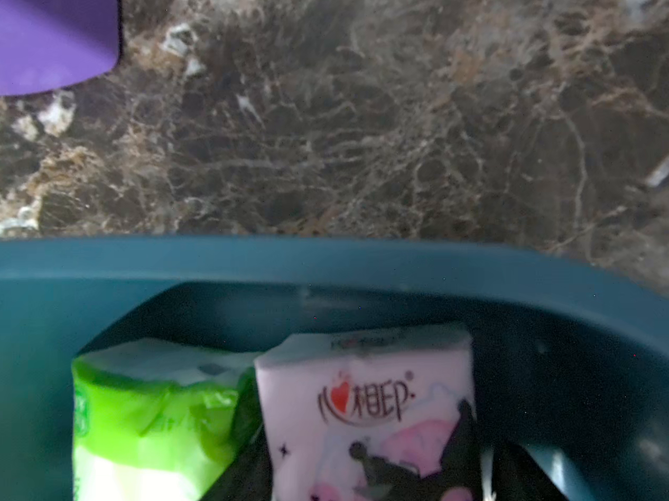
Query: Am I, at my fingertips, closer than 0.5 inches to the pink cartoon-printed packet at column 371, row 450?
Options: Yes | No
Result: No
